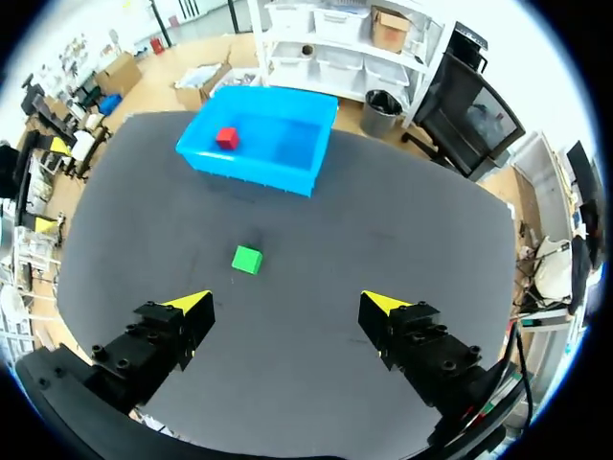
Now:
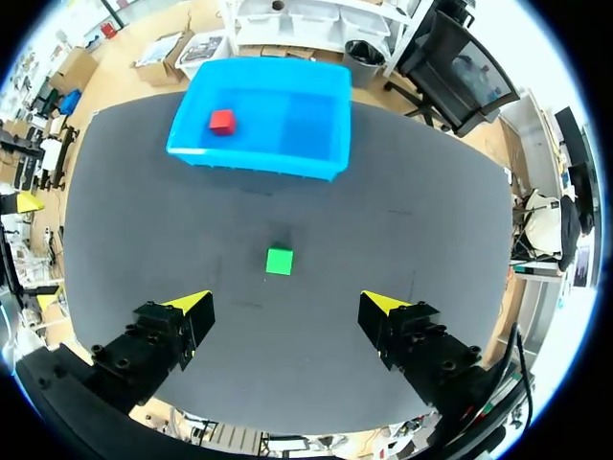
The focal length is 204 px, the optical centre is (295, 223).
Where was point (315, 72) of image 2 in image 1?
[309, 101]
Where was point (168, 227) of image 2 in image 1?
[163, 217]
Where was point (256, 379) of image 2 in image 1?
[204, 383]
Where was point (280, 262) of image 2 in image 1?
[247, 259]
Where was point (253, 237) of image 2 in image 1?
[230, 237]
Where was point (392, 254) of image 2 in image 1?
[366, 276]
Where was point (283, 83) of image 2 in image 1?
[283, 112]
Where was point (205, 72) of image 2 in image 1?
[221, 94]
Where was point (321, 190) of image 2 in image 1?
[299, 204]
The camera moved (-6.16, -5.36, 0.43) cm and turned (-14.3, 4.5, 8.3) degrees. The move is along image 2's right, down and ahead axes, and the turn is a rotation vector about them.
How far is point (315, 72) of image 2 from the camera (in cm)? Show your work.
Match in image 1: (309, 101)
Lens distortion: too large to triangulate
Estimated depth ≈ 23.4 cm
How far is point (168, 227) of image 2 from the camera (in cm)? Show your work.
Match in image 1: (163, 217)
Lens distortion: too large to triangulate
Estimated depth ≈ 26.8 cm
